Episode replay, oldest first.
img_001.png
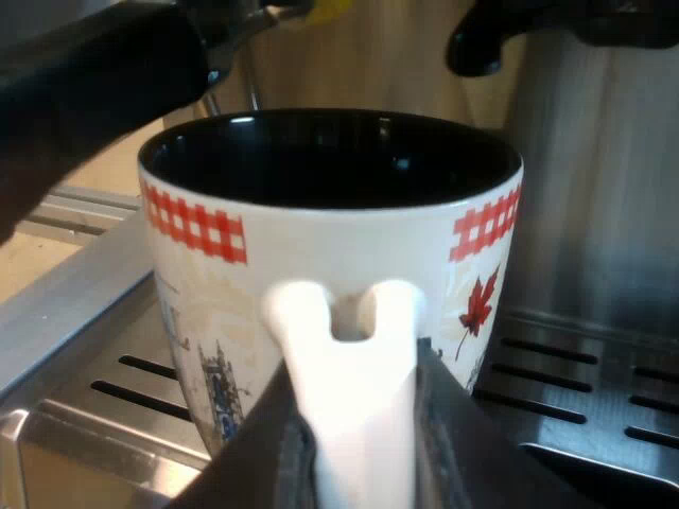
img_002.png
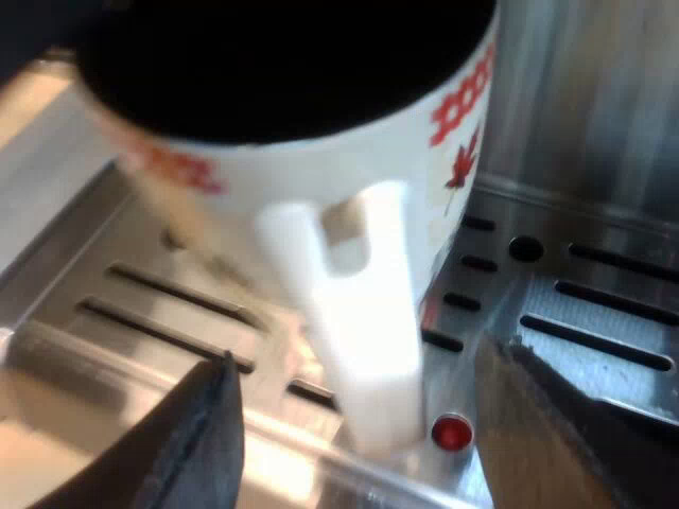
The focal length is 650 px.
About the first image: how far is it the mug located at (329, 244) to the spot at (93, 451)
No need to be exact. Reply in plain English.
About 0.16 metres apart.
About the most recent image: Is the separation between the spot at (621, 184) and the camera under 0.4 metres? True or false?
true
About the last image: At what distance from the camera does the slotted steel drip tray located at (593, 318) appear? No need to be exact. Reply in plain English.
About 0.21 metres.
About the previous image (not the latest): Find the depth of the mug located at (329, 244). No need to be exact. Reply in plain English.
About 0.11 metres.
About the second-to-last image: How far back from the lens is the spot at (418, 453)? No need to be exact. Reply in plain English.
About 0.09 metres from the camera.
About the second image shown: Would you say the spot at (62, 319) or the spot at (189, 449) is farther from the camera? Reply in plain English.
The more distant is the spot at (62, 319).
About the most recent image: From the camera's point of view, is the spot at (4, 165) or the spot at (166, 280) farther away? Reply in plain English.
The spot at (4, 165) is the more distant one.
